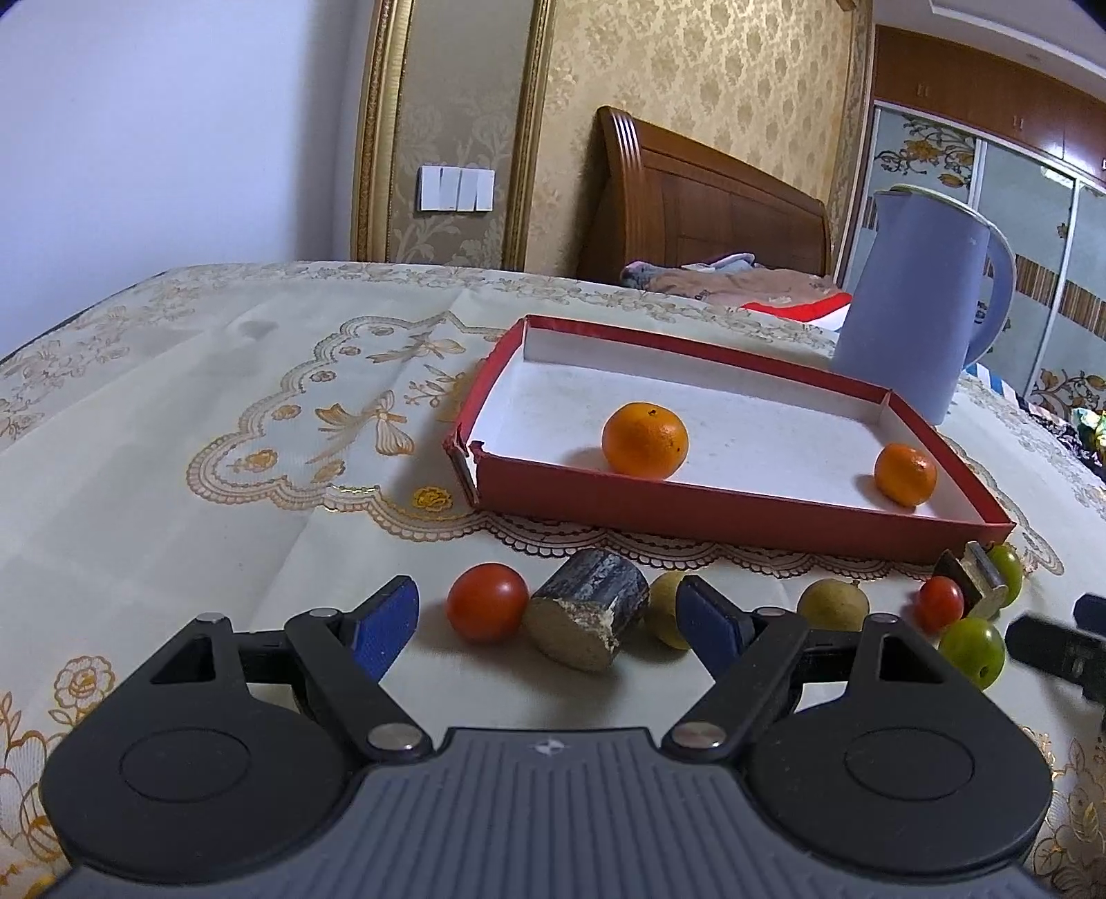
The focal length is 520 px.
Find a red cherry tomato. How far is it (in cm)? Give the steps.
Position in the image: (486, 602)
Endpoints: (449, 591), (523, 616)
Span in the image = √((523 - 449)² + (616 - 591)²) = 78 px
Actual span ≈ 2.5 cm
Depth = focal length × actual span / span in the image = 520 × 2.5 / 78 = 16.7 cm
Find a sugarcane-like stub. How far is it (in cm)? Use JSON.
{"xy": [588, 609], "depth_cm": 15.1}
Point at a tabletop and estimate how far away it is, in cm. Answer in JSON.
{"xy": [208, 540], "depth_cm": 18.2}
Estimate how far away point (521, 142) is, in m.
0.947
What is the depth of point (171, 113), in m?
0.525
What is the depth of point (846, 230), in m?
2.643
